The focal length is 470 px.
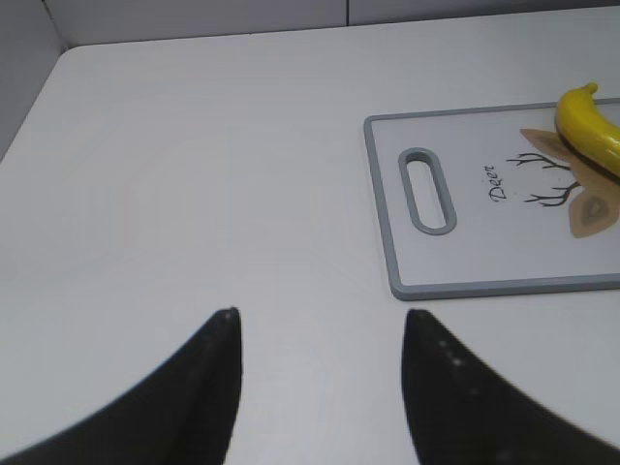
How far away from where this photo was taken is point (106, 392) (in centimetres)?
34.8

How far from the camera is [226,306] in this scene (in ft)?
1.272

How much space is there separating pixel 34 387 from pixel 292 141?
318mm

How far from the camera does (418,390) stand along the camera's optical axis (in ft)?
0.346

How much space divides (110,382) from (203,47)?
1.480 ft

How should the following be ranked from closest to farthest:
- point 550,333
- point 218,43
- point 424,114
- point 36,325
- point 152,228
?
point 550,333, point 36,325, point 152,228, point 424,114, point 218,43

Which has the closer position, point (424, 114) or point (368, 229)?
point (368, 229)

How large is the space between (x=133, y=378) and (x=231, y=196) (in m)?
0.186

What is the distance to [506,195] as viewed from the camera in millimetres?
437

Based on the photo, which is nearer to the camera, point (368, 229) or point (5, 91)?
point (368, 229)

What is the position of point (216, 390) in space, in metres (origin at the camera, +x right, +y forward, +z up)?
(-0.019, 0.094, -0.034)

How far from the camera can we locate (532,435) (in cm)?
6.8

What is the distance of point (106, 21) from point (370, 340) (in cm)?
54.5

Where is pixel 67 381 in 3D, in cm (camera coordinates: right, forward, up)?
(-18.1, 35.5, -12.1)

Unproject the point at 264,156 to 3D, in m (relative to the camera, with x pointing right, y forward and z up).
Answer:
(-0.050, 0.498, 0.065)

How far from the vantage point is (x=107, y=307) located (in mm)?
393

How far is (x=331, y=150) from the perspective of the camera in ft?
1.636

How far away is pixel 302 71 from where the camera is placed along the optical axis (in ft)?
1.943

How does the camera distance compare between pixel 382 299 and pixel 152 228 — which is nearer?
pixel 382 299

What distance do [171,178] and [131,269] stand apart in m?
0.110

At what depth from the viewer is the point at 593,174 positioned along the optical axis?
44.7cm

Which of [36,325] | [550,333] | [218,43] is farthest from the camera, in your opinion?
[218,43]
